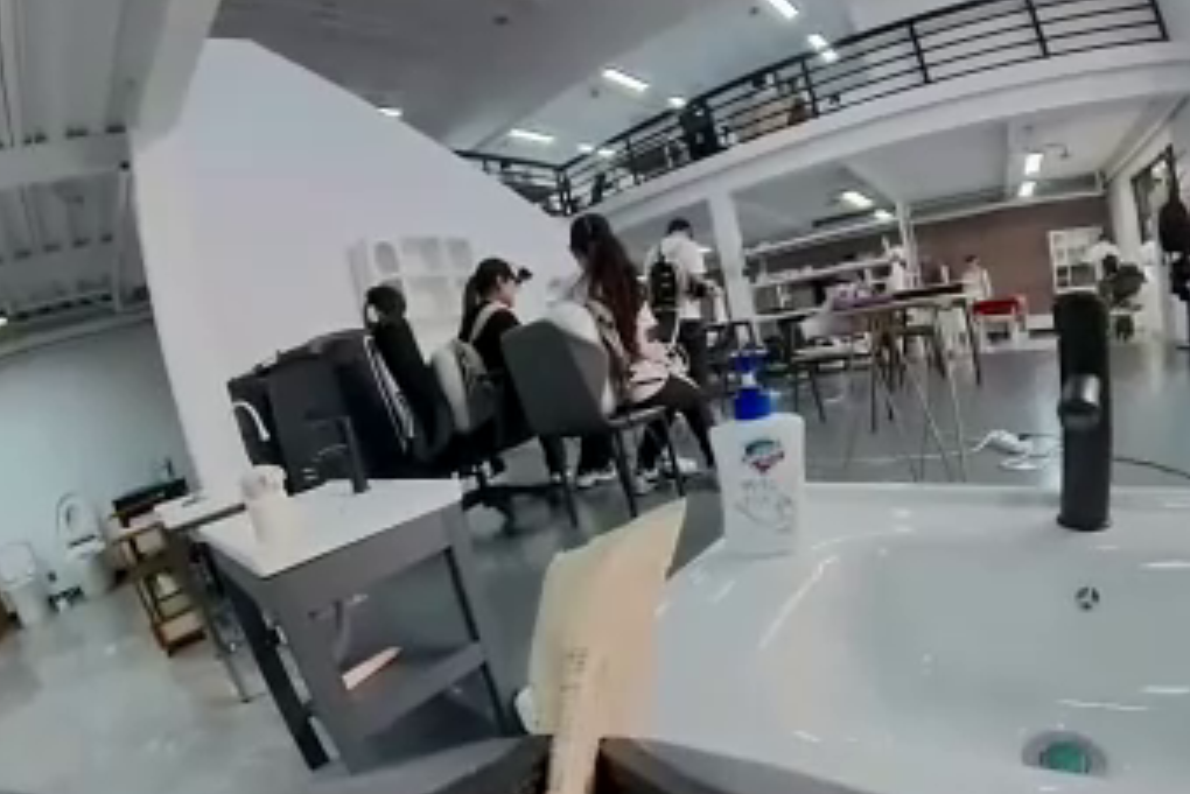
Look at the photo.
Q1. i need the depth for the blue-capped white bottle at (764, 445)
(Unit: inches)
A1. Approximately 16 in.

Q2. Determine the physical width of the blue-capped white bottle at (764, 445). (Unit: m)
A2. Close to 0.07 m.

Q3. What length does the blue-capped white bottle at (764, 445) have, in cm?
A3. I'd put the blue-capped white bottle at (764, 445) at 14 cm.

